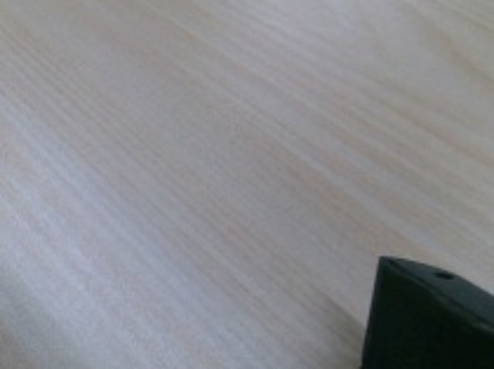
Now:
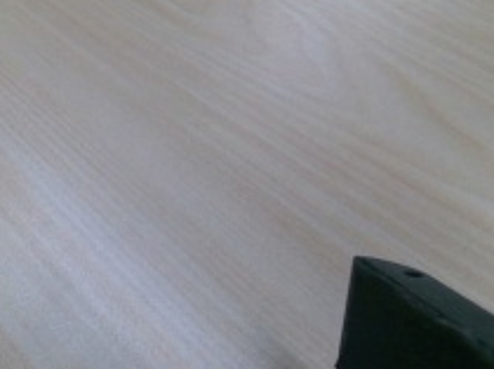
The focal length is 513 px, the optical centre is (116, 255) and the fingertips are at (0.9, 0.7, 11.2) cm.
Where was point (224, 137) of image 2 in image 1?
[228, 80]
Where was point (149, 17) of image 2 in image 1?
out of view
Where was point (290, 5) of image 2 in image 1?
out of view
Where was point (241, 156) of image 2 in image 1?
[246, 100]
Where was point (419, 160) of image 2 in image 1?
[445, 108]
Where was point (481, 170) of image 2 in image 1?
out of view
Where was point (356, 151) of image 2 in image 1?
[375, 97]
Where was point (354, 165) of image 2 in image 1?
[372, 112]
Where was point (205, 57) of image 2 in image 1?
out of view
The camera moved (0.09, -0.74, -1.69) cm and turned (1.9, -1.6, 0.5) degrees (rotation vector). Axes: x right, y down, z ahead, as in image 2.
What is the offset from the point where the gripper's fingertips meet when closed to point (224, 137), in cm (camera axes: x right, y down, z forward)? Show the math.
Match in image 1: (228, 80)
Lens distortion: small
Without the rotation = (228, 80) rotated by (-1.9, 1.6, -0.5) degrees = (240, 97)
Parallax in y = 97 − 137 = -40 px
Pixels from centre = 97 − 255 = -158 px
Depth = (focal length × move down − pixels from centre × move ahead) / parallax = (513 × (-0.74) − (-158) × (-1.69)) / (-40) = (-379.62 − 267.02) / (-40) = -646.64 / (-40) = 16.2 cm
Right of the camera = (x − centre x) × depth / focal length = (224 − 116) × 16.2 / 513 = 3.4 cm
Down from the camera = (y − centre y) × depth / focal length = (137 − 255) × 16.2 / 513 = -3.7 cm
Offset = (right, down, depth) − fingertips = (3.4, -3.7, 16.2) − (0.9, 0.7, 11.2) = (2.5, -4.4, 5.0) cm
Between the fingers? no
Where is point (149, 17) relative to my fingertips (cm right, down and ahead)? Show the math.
Match in image 1: out of view, so can't triangulate
Estimated depth ≈ 18.8 cm
Right of the camera = (x − centre x) × depth / focal length = (149 − 116) × 18.8 / 513 = 1.2 cm
Down from the camera = (y − centre y) × depth / focal length = (17 − 255) × 18.8 / 513 = -8.7 cm
Offset = (right, down, depth) − fingertips = (1.2, -8.7, 18.8) − (0.9, 0.7, 11.2) = (0.3, -9.4, 7.6) cm
Between the fingers? no
